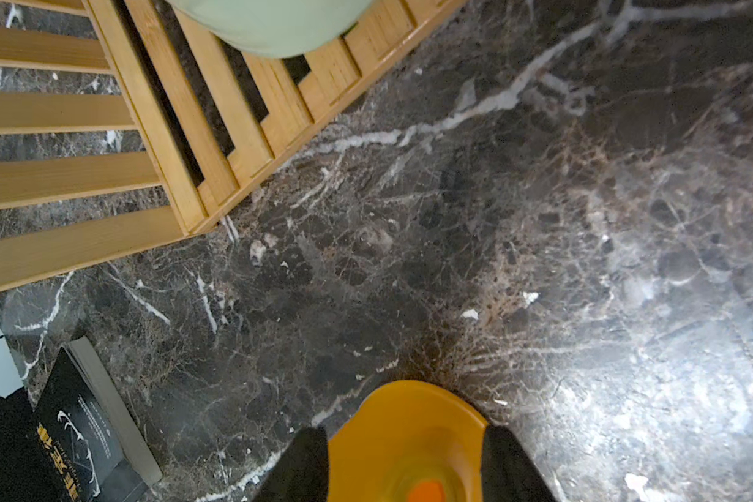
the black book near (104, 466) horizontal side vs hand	left
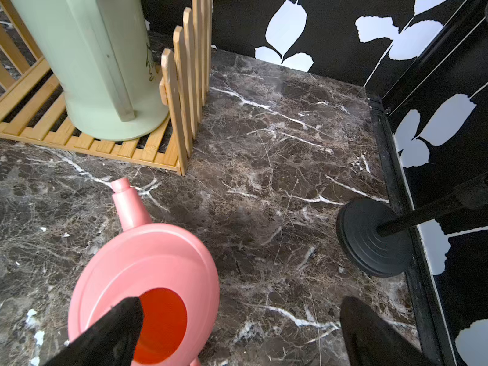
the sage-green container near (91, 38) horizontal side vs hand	left
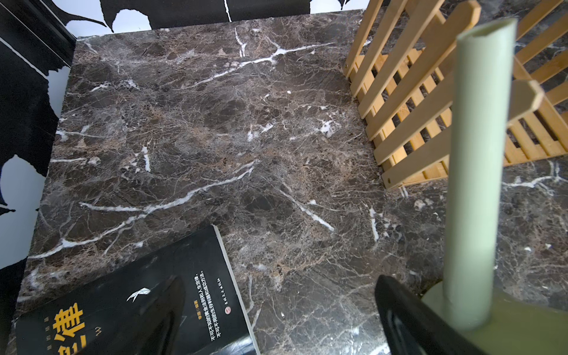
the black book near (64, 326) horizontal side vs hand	left
